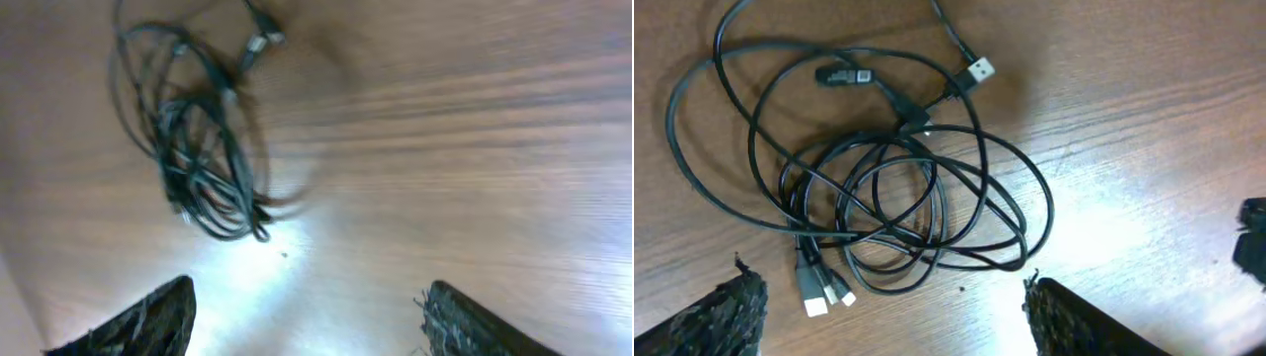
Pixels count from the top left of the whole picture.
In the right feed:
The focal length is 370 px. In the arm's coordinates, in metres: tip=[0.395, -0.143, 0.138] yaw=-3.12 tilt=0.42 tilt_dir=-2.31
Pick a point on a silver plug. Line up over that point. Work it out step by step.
Silver plug: pixel (979, 72)
Going straight down, the gripper lands at: (837, 186)
Error right in the picture ≈ 0.097 m
Error up in the picture ≈ 0.074 m
Picture right, in the arm's axes = (cos(yaw), sin(yaw)) = (cos(-3.12), sin(-3.12)) = (-1.000, -0.022)
Picture up, in the arm's axes = (-sin(yaw), cos(yaw)) = (0.022, -1.000)
Move = error right * picture right + error up * picture up = 0.097 * (-1.000, -0.022) + 0.074 * (0.022, -1.000) = (-0.095, -0.076) m
Goal = tip + move = (0.395, -0.143) + (-0.095, -0.076) = (0.300, -0.219) m
Length of the move = sqrt((-0.095)^2 + (-0.076)^2) = 0.122 m
Lined up before the move (within 0.02 m)? 0.122 >= 0.02, so no
